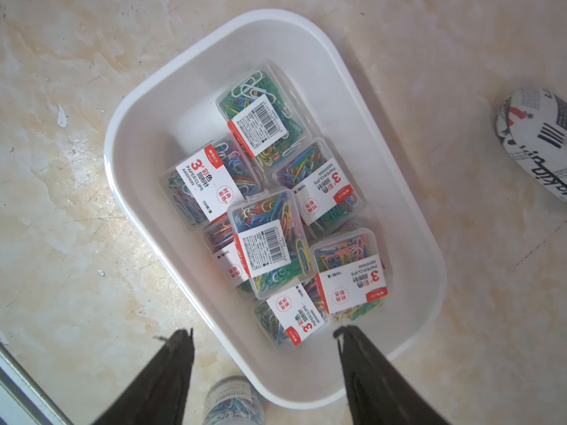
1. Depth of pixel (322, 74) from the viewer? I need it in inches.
Roughly 7.0 inches from the viewpoint.
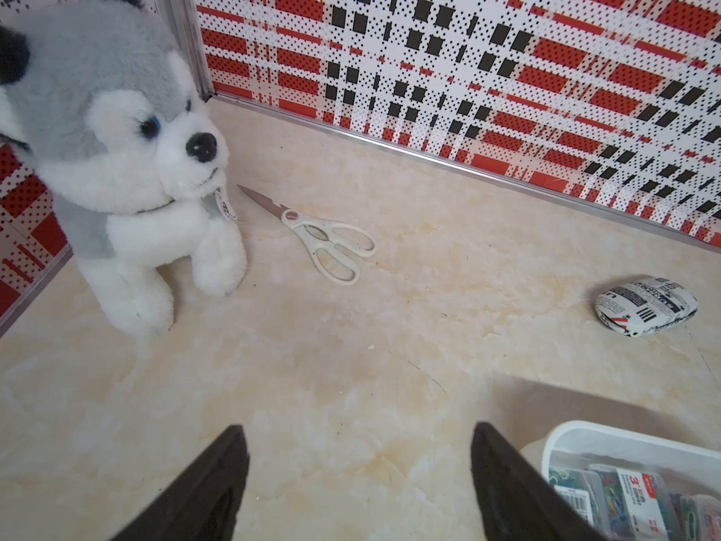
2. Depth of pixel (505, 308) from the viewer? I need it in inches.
Roughly 15.1 inches from the viewpoint.
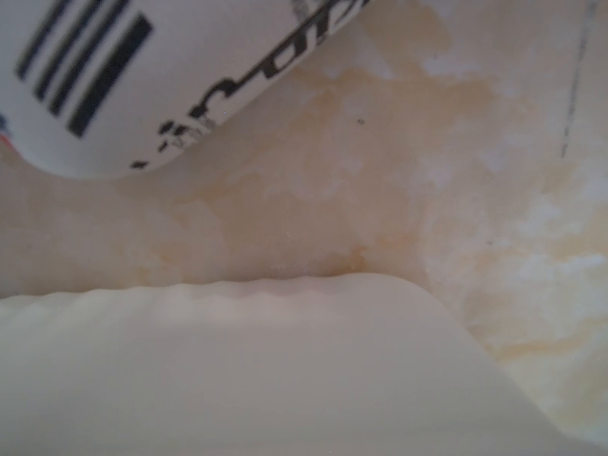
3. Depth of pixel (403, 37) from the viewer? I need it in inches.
Roughly 3.0 inches from the viewpoint.
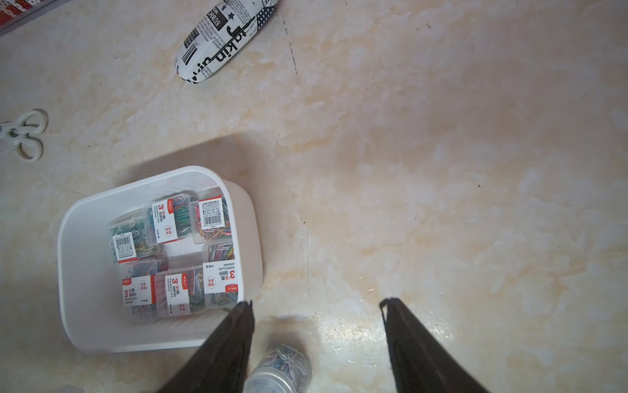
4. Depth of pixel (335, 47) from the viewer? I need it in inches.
Roughly 10.7 inches from the viewpoint.
